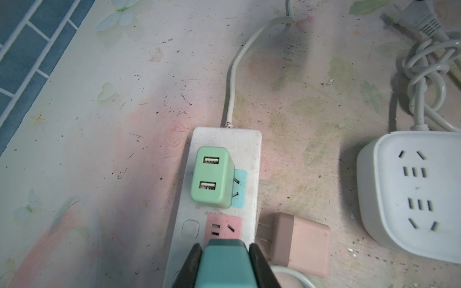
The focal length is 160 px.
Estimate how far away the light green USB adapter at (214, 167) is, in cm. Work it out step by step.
Actual size ≈ 4.0 cm
Opposite edges: (209, 204), (217, 147)
Size in the image = sqrt((217 - 209)^2 + (204 - 147)^2) = 58 px
Depth = focal length * actual size / size in the image = 160 * 4.0 / 58 = 11.0 cm
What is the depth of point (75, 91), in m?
0.291
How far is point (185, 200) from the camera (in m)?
0.165
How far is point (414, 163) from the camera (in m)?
0.138
